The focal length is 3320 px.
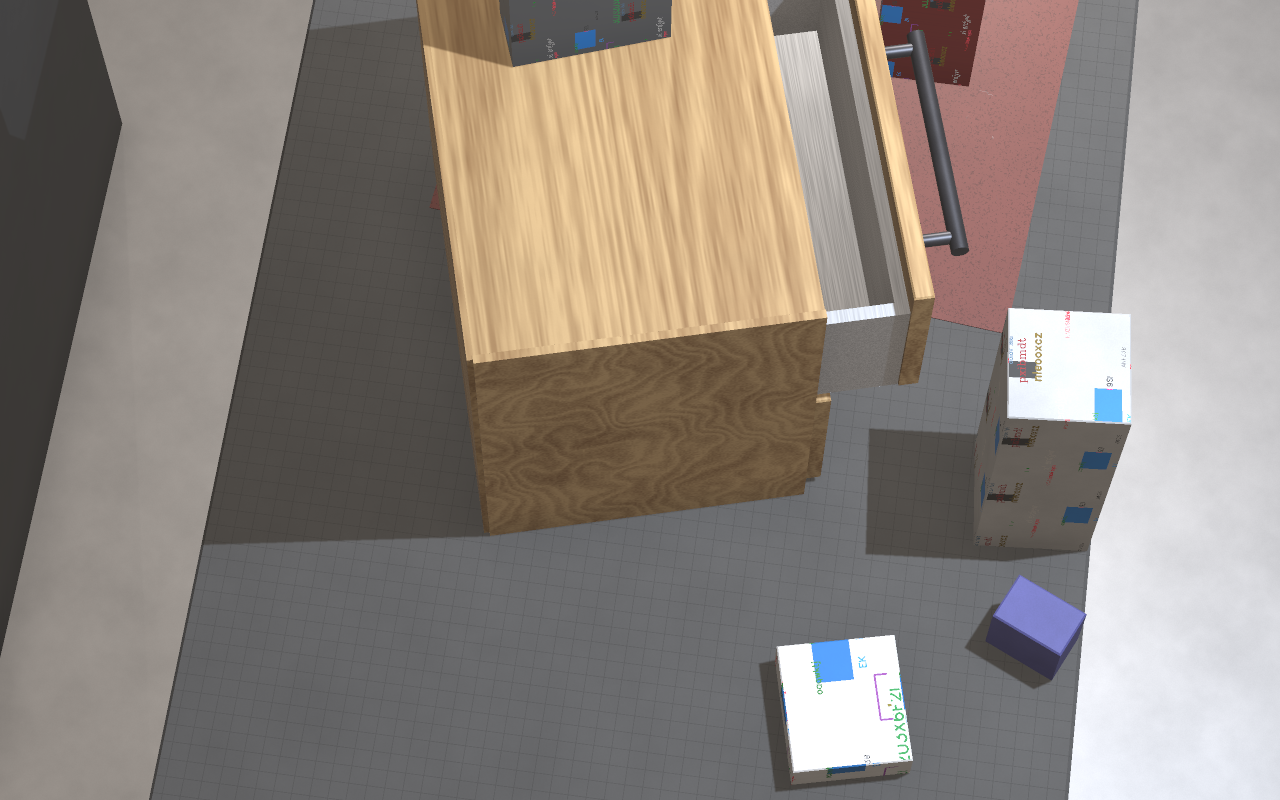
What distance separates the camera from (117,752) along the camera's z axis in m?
2.75

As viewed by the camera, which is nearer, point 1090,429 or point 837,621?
point 1090,429

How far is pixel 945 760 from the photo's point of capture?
6.663 feet

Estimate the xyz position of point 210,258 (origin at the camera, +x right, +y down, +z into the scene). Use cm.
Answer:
(-38.0, -12.5, 293.6)

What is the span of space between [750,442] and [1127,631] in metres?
0.88

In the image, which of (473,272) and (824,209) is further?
(824,209)

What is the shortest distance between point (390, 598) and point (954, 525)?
1.173 feet

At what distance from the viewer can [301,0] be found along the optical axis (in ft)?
9.99

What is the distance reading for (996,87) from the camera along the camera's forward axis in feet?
7.29

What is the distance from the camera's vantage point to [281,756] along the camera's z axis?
202.9 cm

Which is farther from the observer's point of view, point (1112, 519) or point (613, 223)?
point (1112, 519)

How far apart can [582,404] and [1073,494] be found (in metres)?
0.31

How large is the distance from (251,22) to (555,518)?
42.80 inches

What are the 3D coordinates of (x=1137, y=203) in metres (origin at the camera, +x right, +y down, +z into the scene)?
(0.444, -0.175, 2.963)

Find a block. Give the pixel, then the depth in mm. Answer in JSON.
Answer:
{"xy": [1035, 627], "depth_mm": 2016}

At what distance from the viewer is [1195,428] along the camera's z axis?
2875 millimetres

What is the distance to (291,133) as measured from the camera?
7.235 feet

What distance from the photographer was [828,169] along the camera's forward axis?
2.04m
